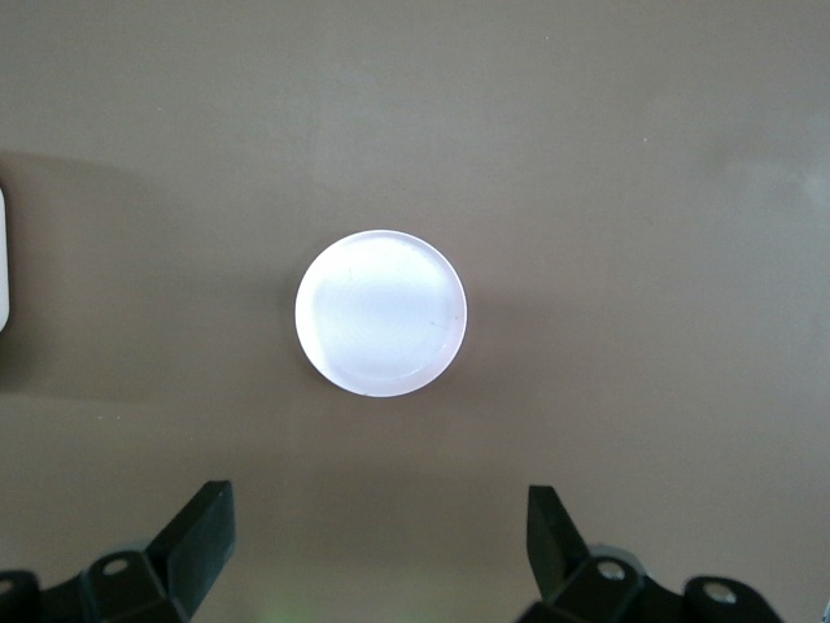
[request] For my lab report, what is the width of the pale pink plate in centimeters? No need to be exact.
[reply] ~19 cm
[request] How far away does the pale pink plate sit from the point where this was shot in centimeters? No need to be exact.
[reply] ~56 cm
